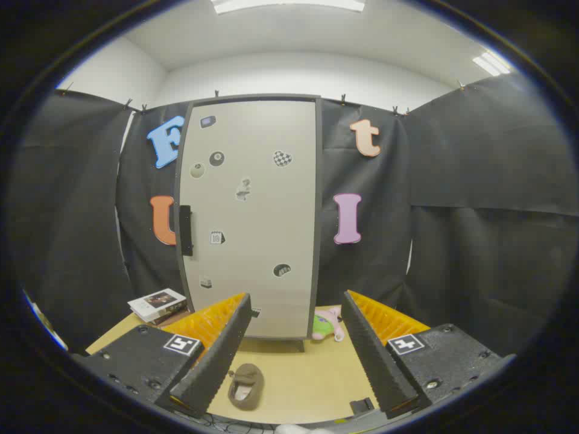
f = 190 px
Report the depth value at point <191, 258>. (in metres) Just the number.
0.488
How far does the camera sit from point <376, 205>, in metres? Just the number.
1.025
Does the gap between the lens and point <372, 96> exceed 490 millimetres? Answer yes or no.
yes
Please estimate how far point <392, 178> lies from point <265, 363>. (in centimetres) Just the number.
123.2
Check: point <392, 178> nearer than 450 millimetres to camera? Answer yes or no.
no
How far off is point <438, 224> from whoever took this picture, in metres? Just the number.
0.796
